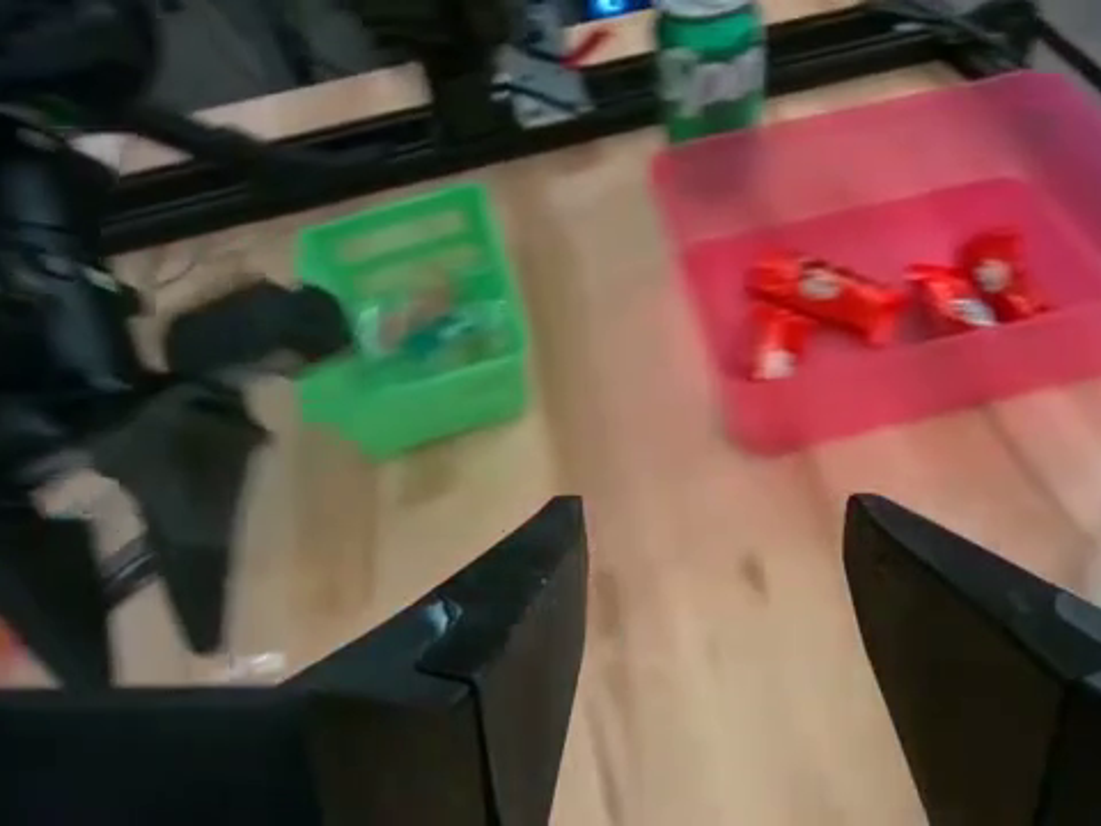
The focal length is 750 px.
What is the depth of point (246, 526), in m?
0.380
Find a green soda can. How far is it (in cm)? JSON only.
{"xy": [698, 56], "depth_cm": 41.8}
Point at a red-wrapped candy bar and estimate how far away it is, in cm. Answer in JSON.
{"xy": [953, 301], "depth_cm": 39.8}
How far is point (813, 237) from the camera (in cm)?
46.7
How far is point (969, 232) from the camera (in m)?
0.453
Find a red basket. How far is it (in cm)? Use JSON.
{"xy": [861, 186], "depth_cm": 47.2}
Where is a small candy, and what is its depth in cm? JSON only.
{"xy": [815, 287], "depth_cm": 41.4}
